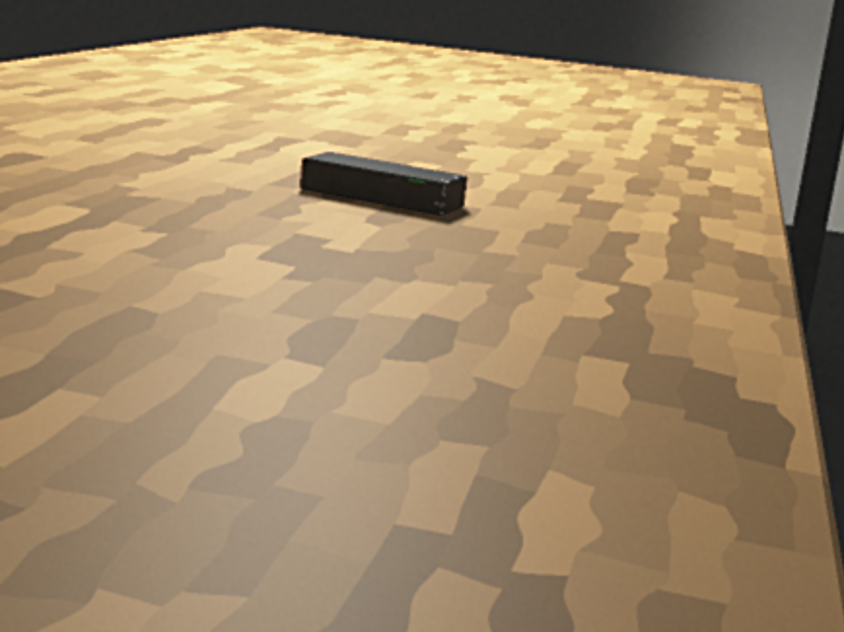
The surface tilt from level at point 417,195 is 90°.
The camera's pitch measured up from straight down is 72°.
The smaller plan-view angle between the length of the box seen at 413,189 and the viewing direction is 68°.
